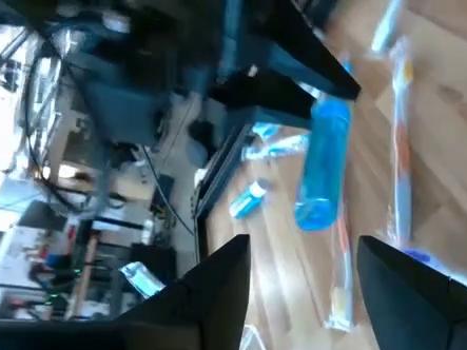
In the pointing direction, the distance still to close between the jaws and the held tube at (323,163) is 6.5 centimeters.
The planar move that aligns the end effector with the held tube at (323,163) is 1.0 centimeters to the right and 1.2 centimeters up.
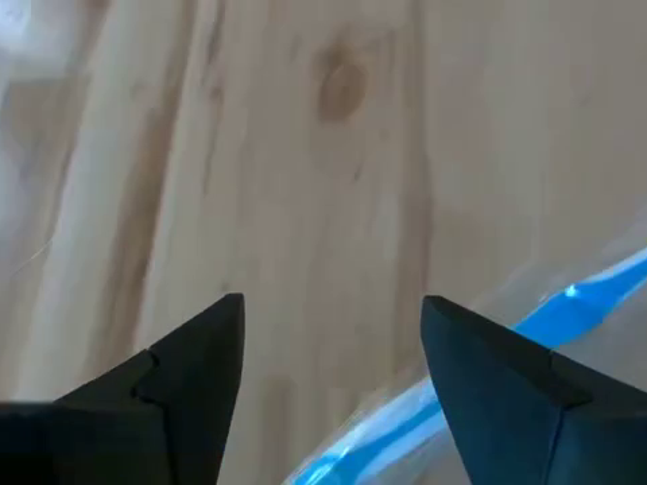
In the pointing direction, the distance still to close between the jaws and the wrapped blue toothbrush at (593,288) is 0.9 centimeters.
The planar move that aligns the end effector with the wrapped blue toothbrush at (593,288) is 7.1 centimeters to the right and 0.5 centimeters up.
